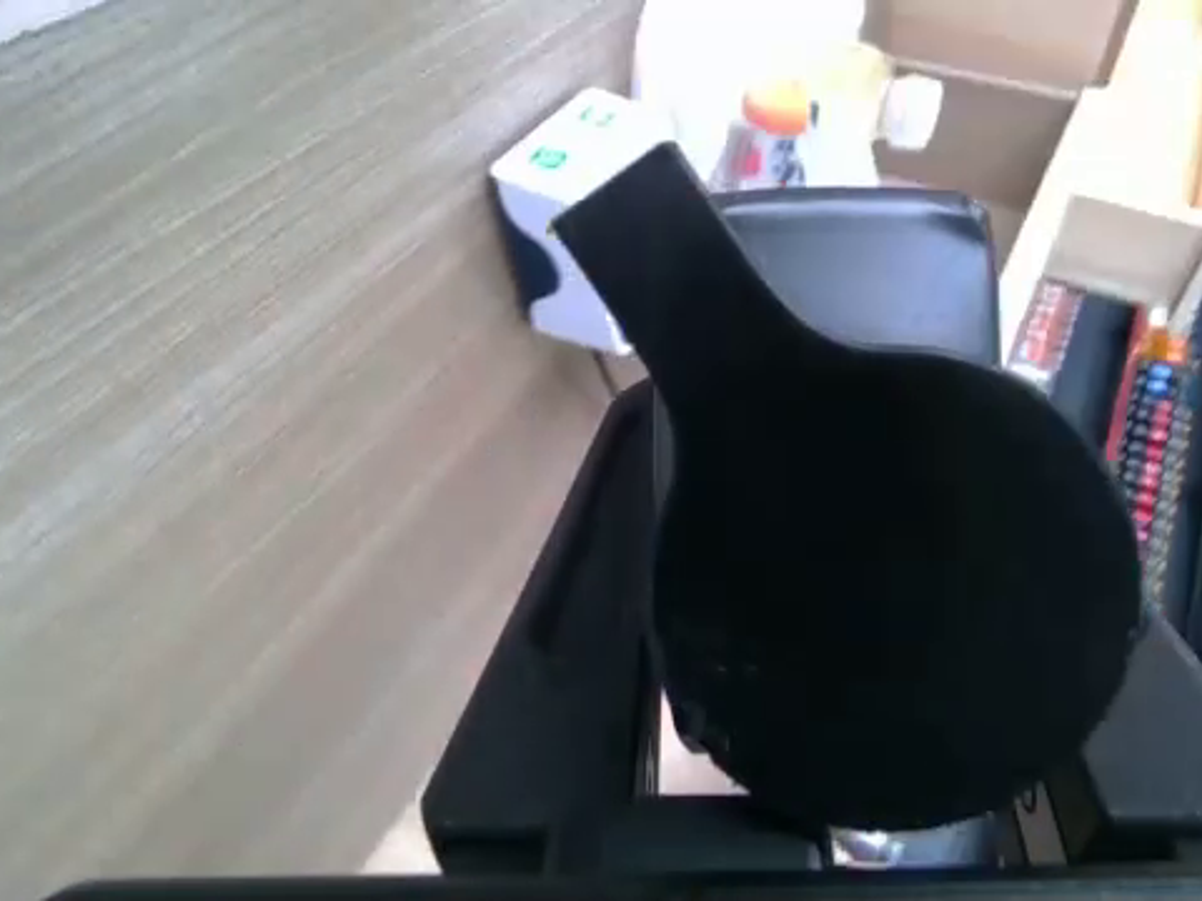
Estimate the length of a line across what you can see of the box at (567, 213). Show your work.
Actual size ~ 13.7 cm
Edge pixels: (546, 334), (590, 87)
Size in pixels = sqrt((590 - 546)**2 + (334 - 87)**2) = 251 px
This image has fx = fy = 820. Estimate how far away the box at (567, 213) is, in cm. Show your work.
Depth = focal length * actual size / size in pixels = 820 * 13.7 / 251 = 44.8 cm
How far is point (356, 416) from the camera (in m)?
0.397
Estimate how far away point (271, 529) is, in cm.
37.3
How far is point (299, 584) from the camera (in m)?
0.405
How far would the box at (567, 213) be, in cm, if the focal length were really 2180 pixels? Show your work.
Depth = focal length * actual size / size in pixels = 2180 * 13.7 / 251 = 119.0 cm
